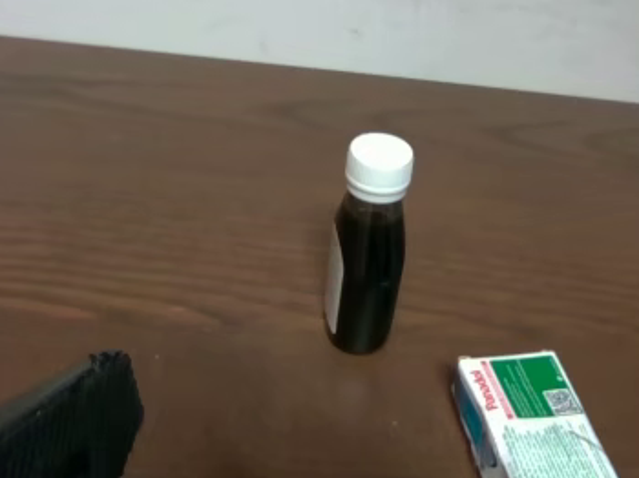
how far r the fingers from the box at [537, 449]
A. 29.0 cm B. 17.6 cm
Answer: B. 17.6 cm
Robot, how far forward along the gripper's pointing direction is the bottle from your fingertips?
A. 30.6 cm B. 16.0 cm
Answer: B. 16.0 cm
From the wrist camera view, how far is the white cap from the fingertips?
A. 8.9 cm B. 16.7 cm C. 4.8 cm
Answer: B. 16.7 cm
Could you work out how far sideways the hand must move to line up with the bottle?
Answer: left 1.6 cm
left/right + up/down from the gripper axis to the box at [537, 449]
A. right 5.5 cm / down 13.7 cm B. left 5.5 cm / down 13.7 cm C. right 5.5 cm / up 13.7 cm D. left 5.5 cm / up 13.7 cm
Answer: A. right 5.5 cm / down 13.7 cm
